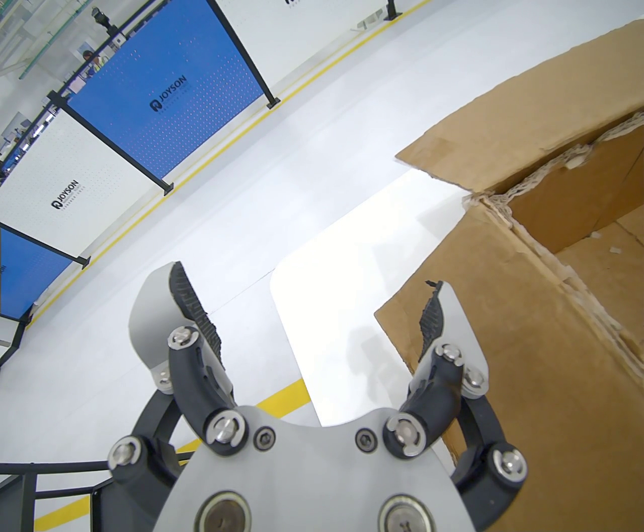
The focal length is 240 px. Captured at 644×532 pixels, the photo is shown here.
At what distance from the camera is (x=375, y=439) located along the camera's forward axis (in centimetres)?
6.7

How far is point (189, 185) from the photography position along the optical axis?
232.5 centimetres

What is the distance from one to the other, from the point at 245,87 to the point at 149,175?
4.180 ft

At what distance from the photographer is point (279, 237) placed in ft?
4.822

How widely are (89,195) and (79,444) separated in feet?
7.273

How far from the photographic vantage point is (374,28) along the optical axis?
7.240 feet

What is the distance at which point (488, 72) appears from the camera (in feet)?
4.357

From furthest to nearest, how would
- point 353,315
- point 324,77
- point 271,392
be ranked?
point 324,77, point 271,392, point 353,315

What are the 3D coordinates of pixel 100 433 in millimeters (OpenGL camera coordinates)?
(-1338, -1021, -1408)

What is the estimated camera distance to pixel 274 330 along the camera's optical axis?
48.98 inches

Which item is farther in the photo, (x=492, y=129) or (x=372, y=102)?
(x=372, y=102)

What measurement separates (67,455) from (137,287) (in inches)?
48.87

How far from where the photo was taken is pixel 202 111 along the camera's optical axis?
7.152 feet

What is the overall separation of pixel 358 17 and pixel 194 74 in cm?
161.4

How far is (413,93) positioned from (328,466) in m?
1.999

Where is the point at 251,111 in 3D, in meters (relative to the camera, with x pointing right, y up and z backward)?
(-0.600, 1.586, -2.346)

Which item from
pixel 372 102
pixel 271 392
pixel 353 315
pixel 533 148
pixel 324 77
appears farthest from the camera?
pixel 324 77

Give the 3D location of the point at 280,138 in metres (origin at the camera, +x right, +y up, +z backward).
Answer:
(-0.256, 1.088, -1.961)

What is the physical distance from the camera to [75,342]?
6.540 feet

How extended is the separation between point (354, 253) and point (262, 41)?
8.641ft

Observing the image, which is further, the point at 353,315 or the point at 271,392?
the point at 271,392

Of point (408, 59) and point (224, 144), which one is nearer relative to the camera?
point (408, 59)

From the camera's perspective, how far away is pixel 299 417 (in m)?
1.045
